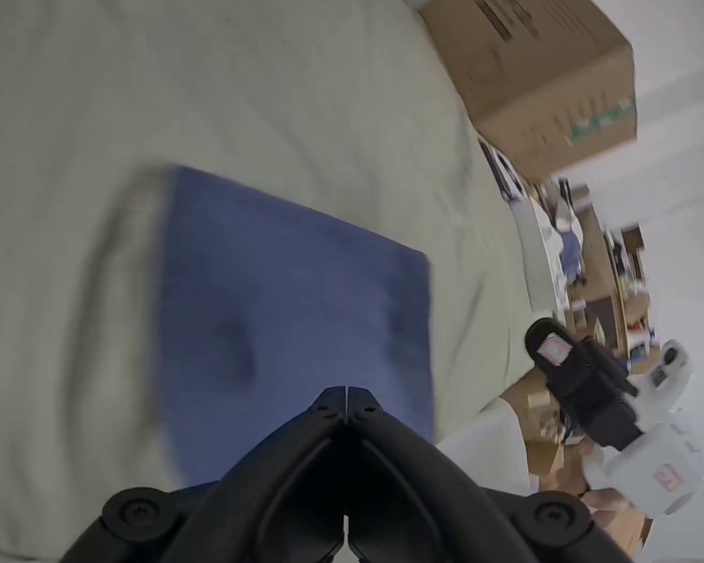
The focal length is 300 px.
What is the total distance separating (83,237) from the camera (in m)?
0.13

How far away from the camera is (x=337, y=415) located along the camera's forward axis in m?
0.09

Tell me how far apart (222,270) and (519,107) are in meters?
0.79

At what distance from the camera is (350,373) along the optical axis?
0.23 meters

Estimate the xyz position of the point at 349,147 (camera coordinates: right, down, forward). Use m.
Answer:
(-0.002, -0.142, 0.302)

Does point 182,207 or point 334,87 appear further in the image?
point 334,87

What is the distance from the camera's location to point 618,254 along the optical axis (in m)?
1.76

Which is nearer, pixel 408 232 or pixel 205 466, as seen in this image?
pixel 205 466

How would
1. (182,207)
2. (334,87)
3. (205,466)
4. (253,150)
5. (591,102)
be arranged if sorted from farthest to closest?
(591,102), (334,87), (253,150), (182,207), (205,466)

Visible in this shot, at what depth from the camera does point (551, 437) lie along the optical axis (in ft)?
3.29

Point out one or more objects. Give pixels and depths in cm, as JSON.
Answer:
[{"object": "folded shirt", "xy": [292, 314], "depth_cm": 20.9}]

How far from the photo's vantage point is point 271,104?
242 millimetres

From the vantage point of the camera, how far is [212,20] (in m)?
0.21

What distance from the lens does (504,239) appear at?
0.59 metres

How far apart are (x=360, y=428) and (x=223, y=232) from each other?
0.509 feet

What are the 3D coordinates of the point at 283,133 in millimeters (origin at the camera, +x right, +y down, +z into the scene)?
(-61, -131, 244)

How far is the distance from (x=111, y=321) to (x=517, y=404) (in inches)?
54.79

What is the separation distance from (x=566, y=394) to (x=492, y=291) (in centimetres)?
31.3
